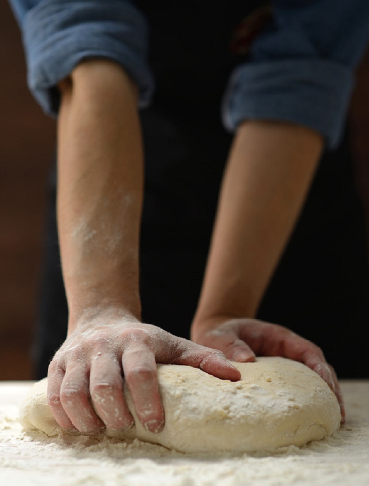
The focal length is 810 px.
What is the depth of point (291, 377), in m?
0.757
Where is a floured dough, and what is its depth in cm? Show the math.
Location: (223, 408)
Endpoints: (19, 416), (338, 404)
Size in pixels = √((338 - 19)² + (416 - 404)²) = 319 px
Physical size ≈ 28.0 cm
Depth = focal length · physical size / size in pixels = 810 · 28.0 / 319 = 71.1 cm
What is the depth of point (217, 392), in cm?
70.9
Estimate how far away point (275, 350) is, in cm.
85.1
